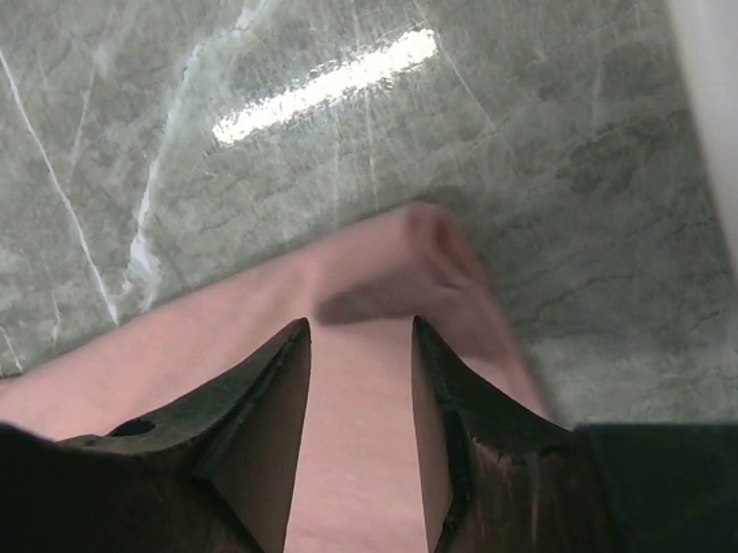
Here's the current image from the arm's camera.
Is the wrinkled pink cloth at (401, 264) leftward or rightward of the gripper? Return JSON. -> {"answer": "right"}
